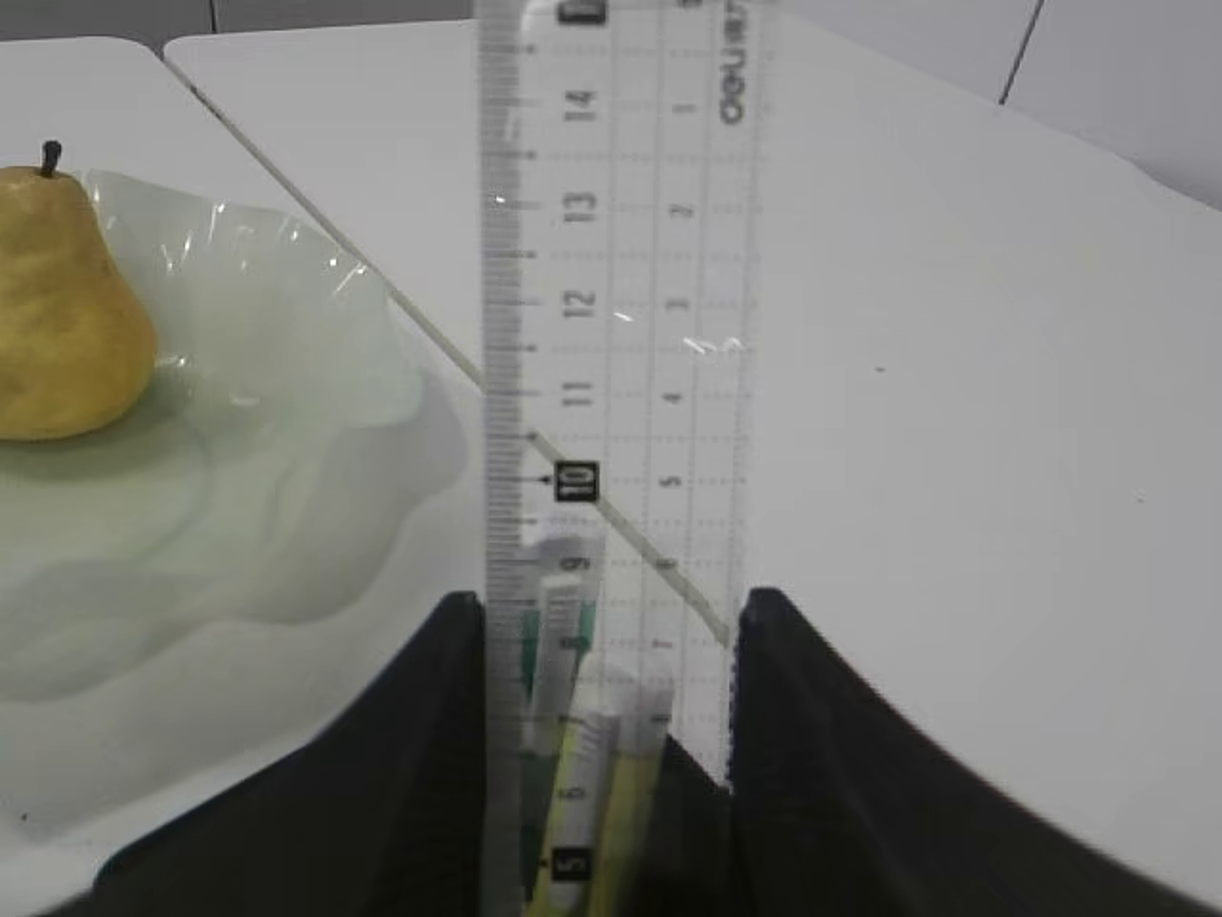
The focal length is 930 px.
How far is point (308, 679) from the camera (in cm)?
26.3
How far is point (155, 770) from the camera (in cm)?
23.5
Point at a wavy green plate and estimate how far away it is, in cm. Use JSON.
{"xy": [289, 383], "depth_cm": 34.0}
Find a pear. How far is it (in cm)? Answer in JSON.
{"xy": [67, 308], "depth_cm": 29.0}
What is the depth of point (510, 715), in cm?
10.7
